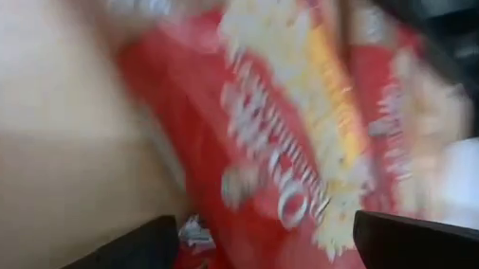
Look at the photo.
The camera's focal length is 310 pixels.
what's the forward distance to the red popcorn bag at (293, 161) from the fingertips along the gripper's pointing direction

Approx. 1.3 cm

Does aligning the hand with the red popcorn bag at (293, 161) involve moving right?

Yes

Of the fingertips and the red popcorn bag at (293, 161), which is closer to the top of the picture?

The red popcorn bag at (293, 161)

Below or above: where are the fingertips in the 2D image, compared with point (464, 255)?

Above

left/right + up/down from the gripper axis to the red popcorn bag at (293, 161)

Right 1.2 cm, up 2.0 cm

